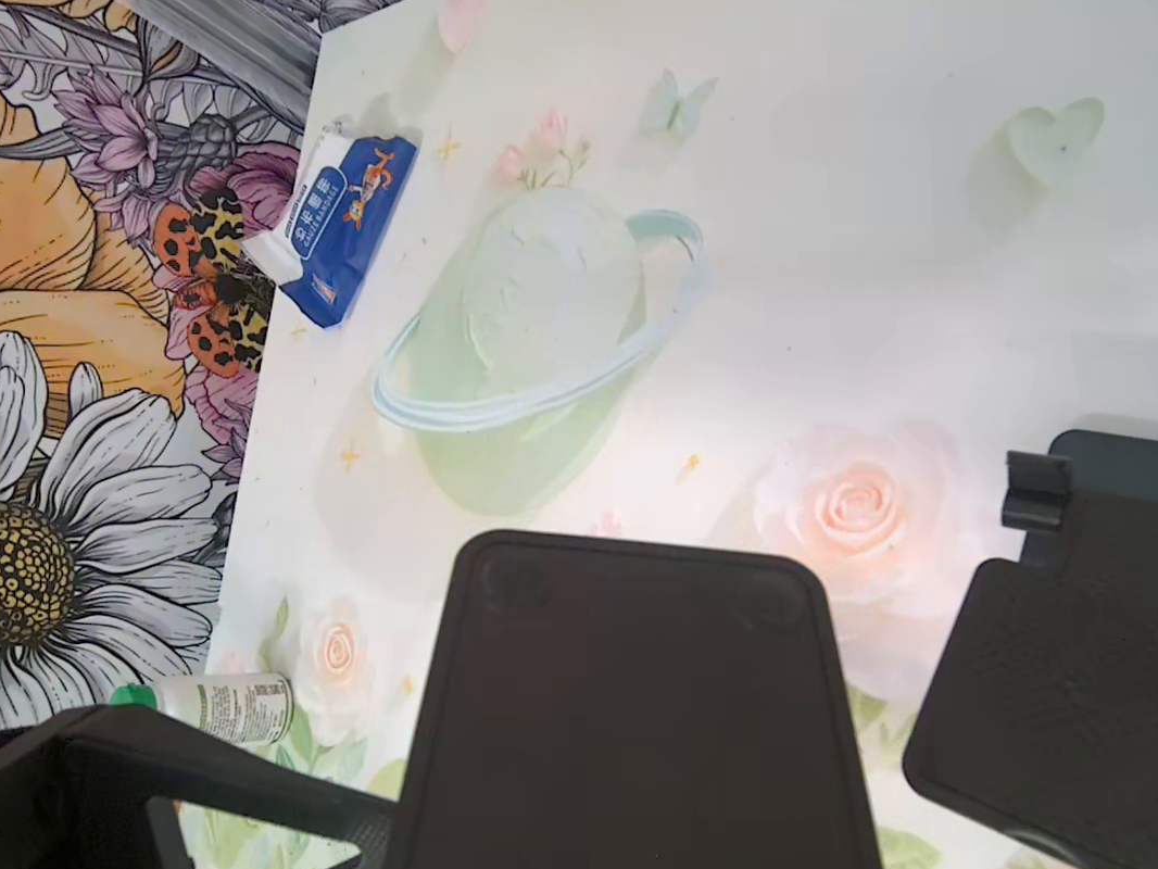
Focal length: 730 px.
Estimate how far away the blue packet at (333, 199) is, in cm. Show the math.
Physical size ≈ 12.2 cm
Opposite edges: (287, 294), (365, 137)
Size in pixels = sqrt((365 - 287)^2 + (294 - 137)^2) = 175 px
Distance = focal length * physical size / size in pixels = 730 * 12.2 / 175 = 50.9 cm
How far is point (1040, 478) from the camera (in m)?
0.209
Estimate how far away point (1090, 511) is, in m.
0.202
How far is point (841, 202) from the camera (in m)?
0.343
